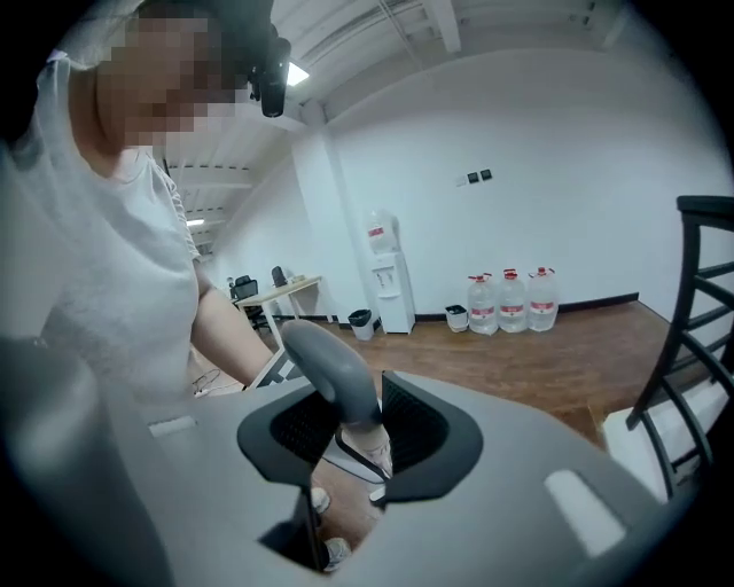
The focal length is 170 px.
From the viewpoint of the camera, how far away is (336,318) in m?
2.703

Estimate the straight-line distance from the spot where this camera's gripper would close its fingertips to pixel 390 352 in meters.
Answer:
1.599

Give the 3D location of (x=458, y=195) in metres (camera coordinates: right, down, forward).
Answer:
(0.898, -0.840, 1.399)

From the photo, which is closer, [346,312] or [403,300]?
[403,300]

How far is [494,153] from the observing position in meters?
1.099

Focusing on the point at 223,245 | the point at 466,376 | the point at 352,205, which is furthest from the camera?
the point at 223,245

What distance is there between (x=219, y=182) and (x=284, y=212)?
128.1 centimetres

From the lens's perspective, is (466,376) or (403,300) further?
(403,300)

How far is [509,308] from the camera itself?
1.239 meters

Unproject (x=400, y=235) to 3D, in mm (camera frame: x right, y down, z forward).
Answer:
(415, -533, 1797)

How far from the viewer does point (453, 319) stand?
5.059 ft

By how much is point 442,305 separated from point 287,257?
2.503m

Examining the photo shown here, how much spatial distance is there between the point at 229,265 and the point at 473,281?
215.28 inches

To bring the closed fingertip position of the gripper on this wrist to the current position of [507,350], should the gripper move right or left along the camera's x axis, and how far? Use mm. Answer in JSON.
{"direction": "right", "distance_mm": 1147}

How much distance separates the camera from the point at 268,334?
2.864 meters

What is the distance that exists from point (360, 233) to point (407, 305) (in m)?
0.991

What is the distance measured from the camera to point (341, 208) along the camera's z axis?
5.940 feet

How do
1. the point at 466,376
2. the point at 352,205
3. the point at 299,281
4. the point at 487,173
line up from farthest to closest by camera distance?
the point at 299,281 > the point at 352,205 > the point at 487,173 > the point at 466,376

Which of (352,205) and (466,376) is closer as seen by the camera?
(466,376)

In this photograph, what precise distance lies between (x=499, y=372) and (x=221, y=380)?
2.782 metres

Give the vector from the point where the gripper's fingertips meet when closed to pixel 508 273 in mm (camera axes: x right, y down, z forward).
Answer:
(1287, -156, 1147)

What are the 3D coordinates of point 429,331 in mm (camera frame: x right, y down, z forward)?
(709, 491, 1726)

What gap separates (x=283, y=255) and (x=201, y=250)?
14.439ft

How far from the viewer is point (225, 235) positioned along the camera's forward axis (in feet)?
12.748

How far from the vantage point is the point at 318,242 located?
2.104m

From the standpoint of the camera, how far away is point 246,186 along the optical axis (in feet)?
8.398

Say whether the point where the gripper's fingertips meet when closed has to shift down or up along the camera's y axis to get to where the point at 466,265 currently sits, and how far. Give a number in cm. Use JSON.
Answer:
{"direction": "up", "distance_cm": 24.8}
